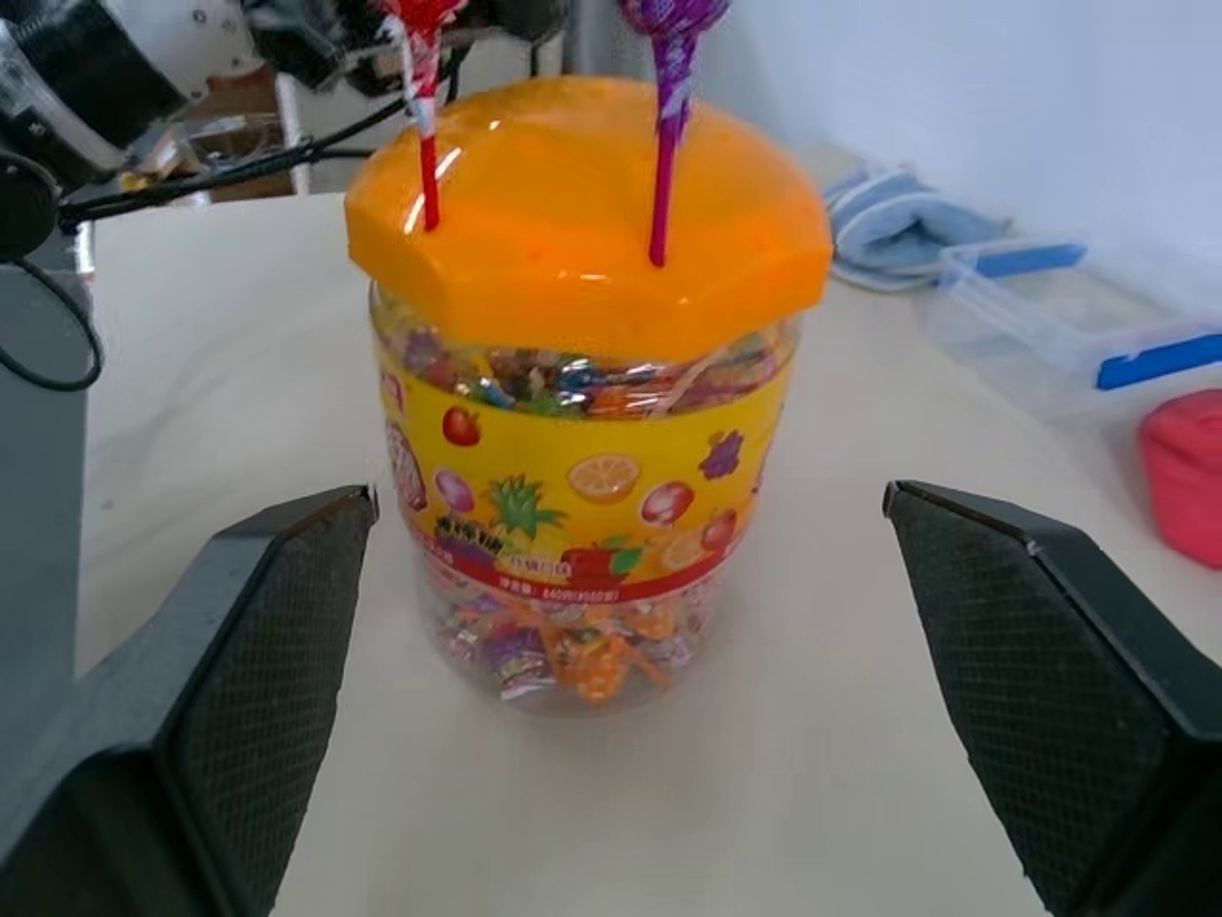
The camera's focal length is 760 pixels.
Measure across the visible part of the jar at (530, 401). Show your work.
Actual size ≈ 12.3 cm
Opposite edges: (386, 428), (794, 353)
Size in pixels = √((794 − 386)² + (428 − 353)²) = 415 px
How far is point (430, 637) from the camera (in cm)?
30.7
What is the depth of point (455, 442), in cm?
20.8
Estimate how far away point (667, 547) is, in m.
0.23
